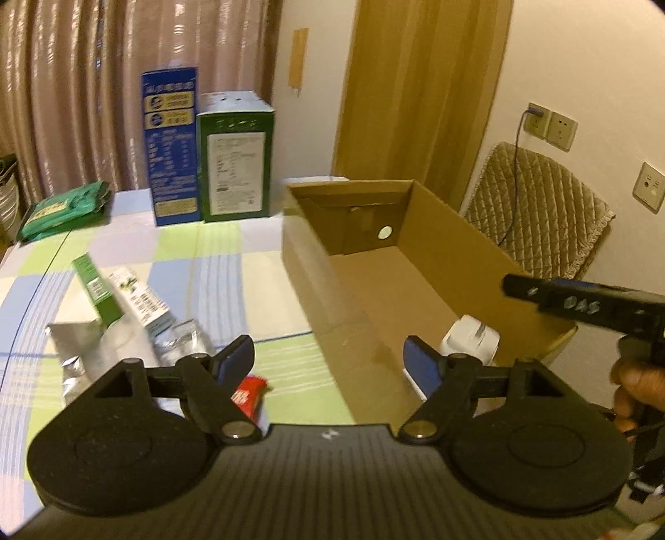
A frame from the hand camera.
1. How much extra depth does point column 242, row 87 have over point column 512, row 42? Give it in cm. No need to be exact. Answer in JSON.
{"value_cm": 56}
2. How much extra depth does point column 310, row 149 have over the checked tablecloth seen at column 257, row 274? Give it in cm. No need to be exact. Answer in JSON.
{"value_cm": 44}
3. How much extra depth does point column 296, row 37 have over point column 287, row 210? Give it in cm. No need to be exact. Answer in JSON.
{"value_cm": 45}
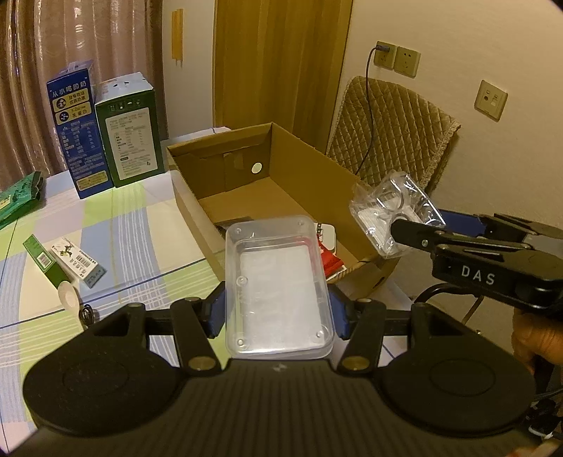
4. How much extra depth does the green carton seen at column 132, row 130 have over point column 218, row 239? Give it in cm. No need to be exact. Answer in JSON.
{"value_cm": 19}
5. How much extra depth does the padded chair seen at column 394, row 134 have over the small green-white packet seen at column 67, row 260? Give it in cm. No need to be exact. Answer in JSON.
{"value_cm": 40}
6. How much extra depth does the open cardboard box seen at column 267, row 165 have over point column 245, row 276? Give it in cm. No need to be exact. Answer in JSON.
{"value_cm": 41}
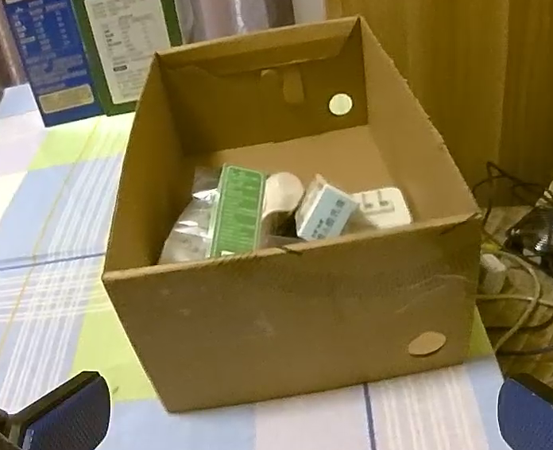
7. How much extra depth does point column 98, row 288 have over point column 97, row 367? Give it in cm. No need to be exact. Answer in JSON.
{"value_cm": 8}
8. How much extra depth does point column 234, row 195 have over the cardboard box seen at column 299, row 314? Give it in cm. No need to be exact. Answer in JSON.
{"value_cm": 6}
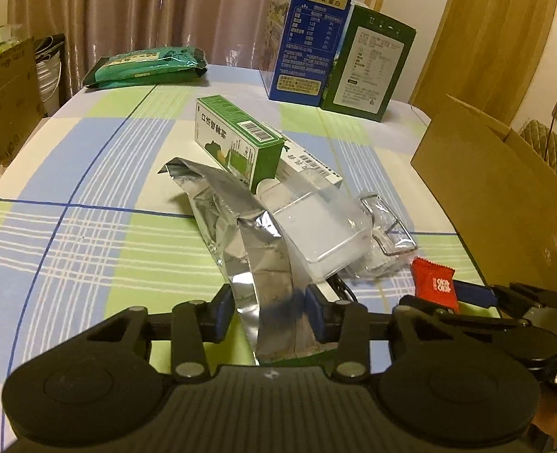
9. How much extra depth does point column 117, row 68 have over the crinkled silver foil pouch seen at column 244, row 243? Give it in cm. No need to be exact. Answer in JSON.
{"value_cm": 21}
